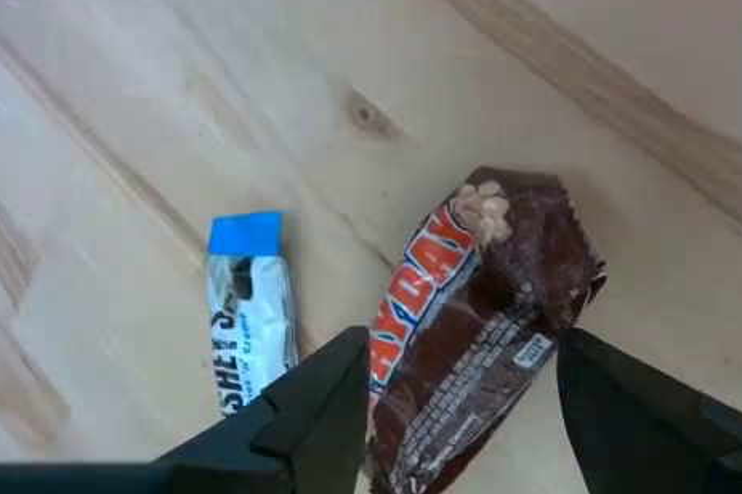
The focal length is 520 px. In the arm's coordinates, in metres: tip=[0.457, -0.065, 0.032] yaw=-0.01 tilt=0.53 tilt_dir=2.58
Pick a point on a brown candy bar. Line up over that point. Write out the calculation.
Brown candy bar: at (478, 344)
Going straight down, the gripper lands at: (493, 345)
Gap right in the picture: about -0.003 m
Gap up in the picture: about 0.000 m
Picture right, in the arm's axes = (cos(yaw), sin(yaw)) = (cos(-0.01), sin(-0.01)) = (1.000, -0.010)
Picture up, in the arm's axes = (-sin(yaw), cos(yaw)) = (0.010, 1.000)
Move = gap right * picture right + gap up * picture up = -0.003 * (1.000, -0.010) + 0.000 * (0.010, 1.000) = (-0.003, 0.000) m
New position = tip + move = (0.457, -0.065) + (-0.003, 0.000) = (0.454, -0.065) m
Length of the move = sqrt((-0.003)^2 + 0.000^2) = 0.003 m
Lined up before moving (within 0.02 m)? 0.003 < 0.02, so yes
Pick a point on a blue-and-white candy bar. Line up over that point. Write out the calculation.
Blue-and-white candy bar: at (245, 310)
Going straight down, the gripper lands at: (493, 345)
Gap right in the picture: about -0.078 m
Gap up in the picture: about 0.001 m
Picture right, in the arm's axes = (cos(yaw), sin(yaw)) = (cos(-0.01), sin(-0.01)) = (1.000, -0.010)
Picture up, in the arm's axes = (-sin(yaw), cos(yaw)) = (0.010, 1.000)
Move = gap right * picture right + gap up * picture up = -0.078 * (1.000, -0.010) + 0.001 * (0.010, 1.000) = (-0.078, 0.002) m
New position = tip + move = (0.457, -0.065) + (-0.078, 0.002) = (0.379, -0.063) m
Length of the move = sqrt((-0.078)^2 + 0.002^2) = 0.078 m
Lined up before moving (within 0.02 m)? 0.078 >= 0.02, so no
